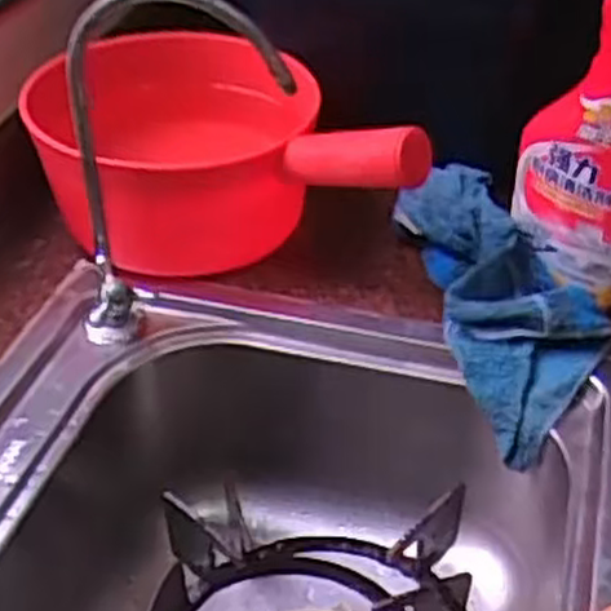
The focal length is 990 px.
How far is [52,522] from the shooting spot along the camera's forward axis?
0.729 meters

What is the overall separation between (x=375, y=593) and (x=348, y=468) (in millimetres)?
94

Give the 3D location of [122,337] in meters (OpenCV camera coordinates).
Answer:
(-0.121, 0.022, 0.674)

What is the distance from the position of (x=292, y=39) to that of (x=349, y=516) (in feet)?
1.197

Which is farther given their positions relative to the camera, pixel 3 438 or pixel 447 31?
pixel 447 31

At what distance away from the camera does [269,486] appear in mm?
745

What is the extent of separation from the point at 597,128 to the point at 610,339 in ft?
0.457

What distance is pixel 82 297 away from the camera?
695mm

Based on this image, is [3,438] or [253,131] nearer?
[3,438]

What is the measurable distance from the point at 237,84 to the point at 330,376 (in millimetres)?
252

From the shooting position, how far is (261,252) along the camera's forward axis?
0.706 meters

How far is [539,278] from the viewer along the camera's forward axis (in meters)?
0.678

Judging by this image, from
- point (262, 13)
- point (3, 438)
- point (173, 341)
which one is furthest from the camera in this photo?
point (262, 13)

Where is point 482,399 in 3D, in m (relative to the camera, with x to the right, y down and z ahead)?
(0.116, 0.062, 0.638)

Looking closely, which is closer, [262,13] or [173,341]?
[173,341]

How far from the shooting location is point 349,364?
26.46 inches

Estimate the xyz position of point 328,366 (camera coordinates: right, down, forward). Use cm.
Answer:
(1.6, 4.2, 67.6)

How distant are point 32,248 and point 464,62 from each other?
0.354m

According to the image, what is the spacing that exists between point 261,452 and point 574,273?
262mm

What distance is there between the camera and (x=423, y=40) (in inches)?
28.73

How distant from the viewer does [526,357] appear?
2.049 feet

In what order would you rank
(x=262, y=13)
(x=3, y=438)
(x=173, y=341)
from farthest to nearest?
(x=262, y=13)
(x=173, y=341)
(x=3, y=438)

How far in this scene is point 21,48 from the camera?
76.5 cm
